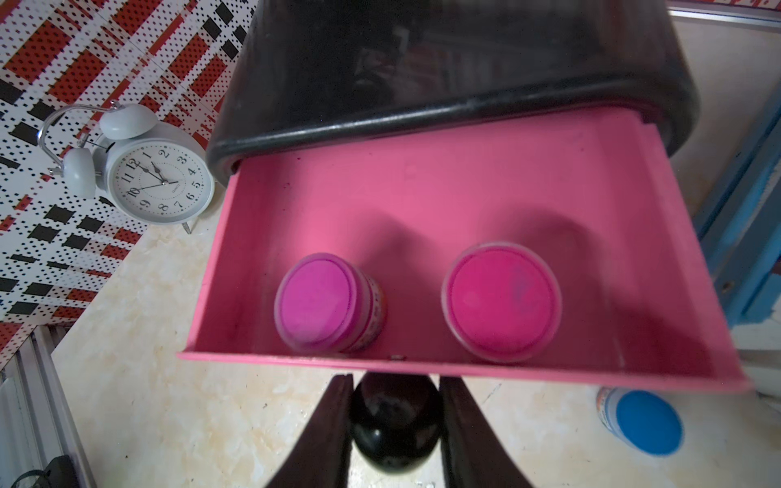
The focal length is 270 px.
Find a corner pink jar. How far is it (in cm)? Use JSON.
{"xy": [500, 287], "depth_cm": 8.0}
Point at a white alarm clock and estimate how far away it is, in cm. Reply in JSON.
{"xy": [145, 166], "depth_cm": 31.4}
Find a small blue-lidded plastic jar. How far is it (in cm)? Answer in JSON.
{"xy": [641, 419], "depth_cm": 16.1}
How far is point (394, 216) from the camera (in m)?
0.132
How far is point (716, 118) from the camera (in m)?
0.229
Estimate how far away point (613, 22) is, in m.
0.082
